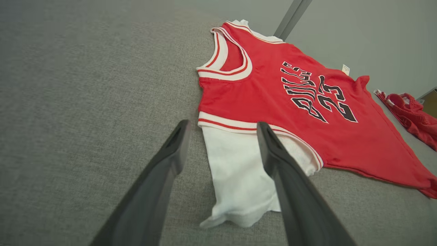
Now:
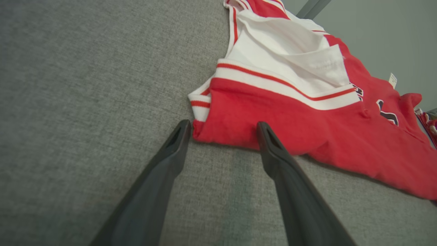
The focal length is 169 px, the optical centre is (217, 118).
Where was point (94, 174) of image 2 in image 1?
[160, 93]
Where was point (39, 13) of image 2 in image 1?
[125, 38]
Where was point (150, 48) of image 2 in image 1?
[175, 52]
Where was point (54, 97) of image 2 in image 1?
[140, 68]
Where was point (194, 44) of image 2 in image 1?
[196, 50]
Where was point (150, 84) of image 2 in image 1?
[177, 65]
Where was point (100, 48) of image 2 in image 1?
[154, 52]
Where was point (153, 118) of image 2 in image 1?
[180, 77]
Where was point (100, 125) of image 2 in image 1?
[159, 78]
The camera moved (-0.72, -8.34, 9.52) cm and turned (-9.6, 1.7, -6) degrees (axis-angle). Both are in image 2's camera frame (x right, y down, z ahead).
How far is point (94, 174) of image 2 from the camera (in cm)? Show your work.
Match in image 1: (160, 93)
Lens distortion: small
With the camera's turn undone = (160, 93) rotated by (9.6, -1.7, 6) degrees = (156, 56)
Parallax in y = 56 - 174 = -118 px
Pixels from centre = 56 - 118 = -62 px
Depth = (focal length × move down - pixels from centre × move ahead) / parallax = (169 × (-8.34) - (-62) × 9.52) / (-118) = (-1409.46 - (-590.24)) / (-118) = -819.22 / (-118) = 6.9 cm
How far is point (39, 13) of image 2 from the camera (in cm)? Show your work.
Match in image 1: (125, 38)
Lens distortion: too large to triangulate
Depth by eye ≈ 8.6 cm
